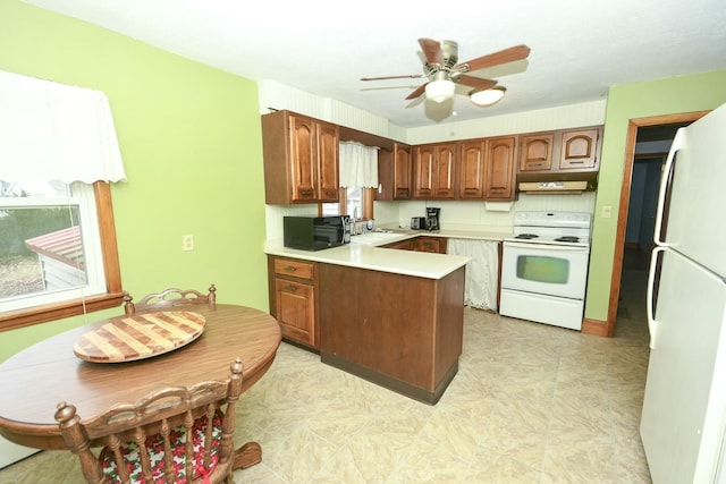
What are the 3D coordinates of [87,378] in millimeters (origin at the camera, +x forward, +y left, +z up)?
(1062, 949, -470)

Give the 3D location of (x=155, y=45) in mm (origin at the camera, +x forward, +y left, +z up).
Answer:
(2096, 1410, 1337)

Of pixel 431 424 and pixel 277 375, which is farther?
pixel 277 375

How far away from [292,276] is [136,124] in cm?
154

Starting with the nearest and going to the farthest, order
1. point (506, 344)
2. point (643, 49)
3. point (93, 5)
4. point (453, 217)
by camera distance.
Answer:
point (93, 5), point (643, 49), point (506, 344), point (453, 217)

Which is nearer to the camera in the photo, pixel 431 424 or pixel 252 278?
pixel 431 424

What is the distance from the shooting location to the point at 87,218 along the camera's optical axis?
1.92 meters

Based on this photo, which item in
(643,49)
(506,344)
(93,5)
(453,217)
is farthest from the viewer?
(453,217)

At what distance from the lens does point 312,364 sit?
8.45 feet

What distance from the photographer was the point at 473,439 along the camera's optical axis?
1.78 m

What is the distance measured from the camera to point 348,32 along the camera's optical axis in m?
1.92

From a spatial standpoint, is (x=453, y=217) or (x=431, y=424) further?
(x=453, y=217)

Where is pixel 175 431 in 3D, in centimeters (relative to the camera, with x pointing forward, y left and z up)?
(123, 75, -76)

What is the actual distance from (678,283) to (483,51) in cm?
180

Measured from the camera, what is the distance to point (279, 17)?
5.82 feet

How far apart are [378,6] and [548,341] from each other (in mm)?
3104

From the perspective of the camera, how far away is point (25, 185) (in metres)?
1.70

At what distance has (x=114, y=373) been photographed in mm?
1088

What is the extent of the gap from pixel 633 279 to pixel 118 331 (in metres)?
6.77

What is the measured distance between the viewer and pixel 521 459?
5.38 feet

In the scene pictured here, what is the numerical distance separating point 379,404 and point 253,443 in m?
0.82

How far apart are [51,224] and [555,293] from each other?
4153 mm

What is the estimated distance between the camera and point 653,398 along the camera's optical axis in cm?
151
